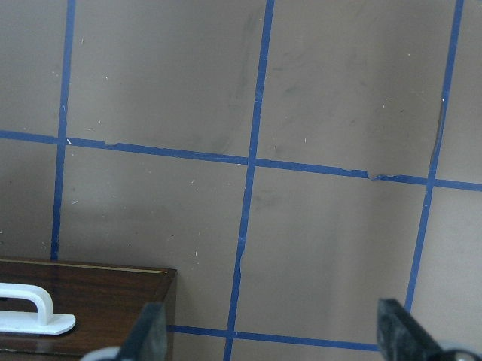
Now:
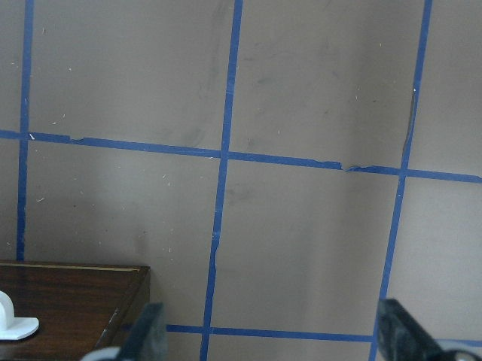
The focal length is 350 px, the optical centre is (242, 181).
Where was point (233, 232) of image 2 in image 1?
[258, 238]
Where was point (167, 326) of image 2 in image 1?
[191, 329]
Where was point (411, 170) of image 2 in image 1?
[439, 180]
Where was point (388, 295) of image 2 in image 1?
[412, 306]
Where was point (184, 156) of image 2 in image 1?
[212, 163]
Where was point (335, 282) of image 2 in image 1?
[359, 291]
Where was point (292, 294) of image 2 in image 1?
[316, 301]
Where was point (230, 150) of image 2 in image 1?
[257, 157]
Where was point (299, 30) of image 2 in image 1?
[327, 40]
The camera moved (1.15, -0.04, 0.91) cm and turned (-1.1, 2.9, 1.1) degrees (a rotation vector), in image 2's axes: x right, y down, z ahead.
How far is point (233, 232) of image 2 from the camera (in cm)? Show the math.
In image 1: (258, 238)
Lens distortion: small
With the camera's turn undone = (258, 238) rotated by (1.1, -2.9, -1.1) degrees = (241, 231)
Disparity in x = 241 − 233 = 8 px, too small to triangulate
Estimated depth ≈ 45.7 cm
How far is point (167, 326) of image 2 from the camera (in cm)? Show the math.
In image 1: (191, 329)
Lens distortion: small
With the camera's turn undone = (191, 329) rotated by (1.1, -2.9, -1.1) degrees = (176, 323)
Disparity in x = 176 − 167 = 9 px, too small to triangulate
Estimated depth ≈ 46.8 cm
